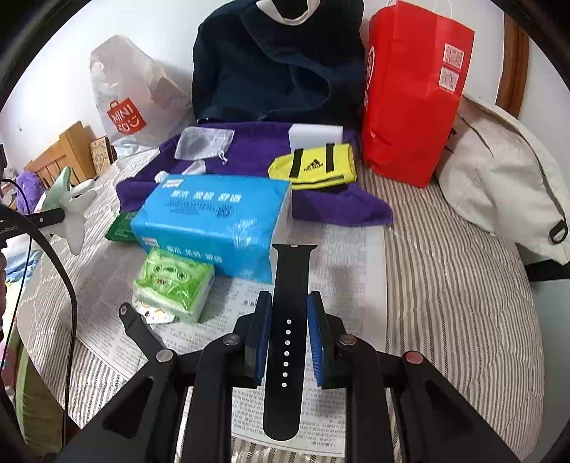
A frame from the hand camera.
Estimate the distance that separates pixel (x=368, y=151) and pixel (x=152, y=149). Report lengths in mm. Just the number. Answer: 486
Estimate the distance that separates pixel (x=136, y=249) and pixel (x=257, y=203). Report lengths in mm. Just the number. Answer: 183
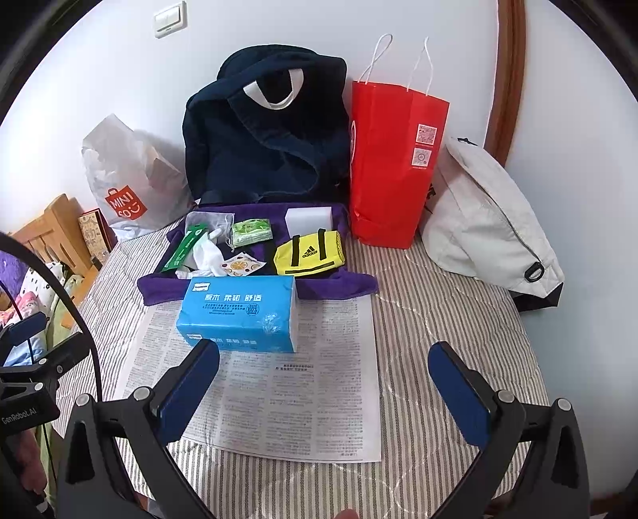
Estimate the distance that separates pixel (x=372, y=157) and pixel (x=414, y=456). Report lengths in mm. Just the number. Answer: 402
Estimate the distance that separates pixel (x=228, y=84) and pixel (x=241, y=460). Report lengths in mm. Just the number. Answer: 553
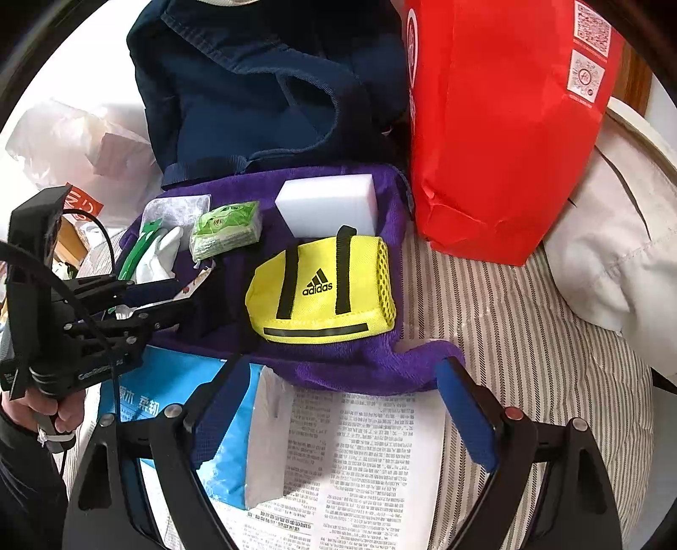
Estimate the distance that separates pixel (x=532, y=314) and pixel (x=406, y=294). Report lengths in mm. Just the number. Answer: 118
Estimate the distance that separates pixel (x=215, y=105) and pixel (x=379, y=389). Report lengths in mm. Just the number. Answer: 387
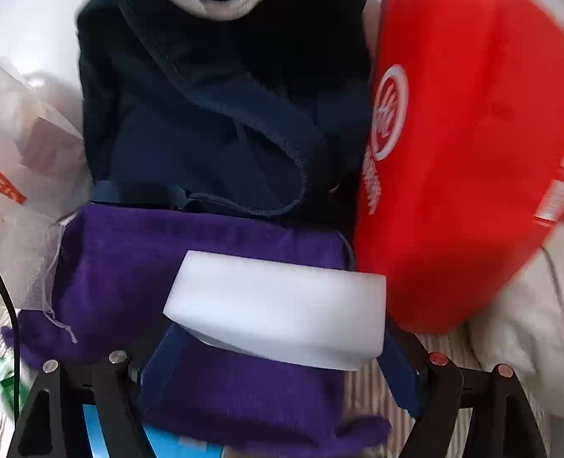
Estimate the distance that separates pixel (x=479, y=201) and pixel (x=140, y=222). Report lengths in mm. Just the number. Answer: 320
Estimate the distance that separates pixel (x=342, y=276) and pixel (x=373, y=198). Report lengths in mm. Just the number. Answer: 143
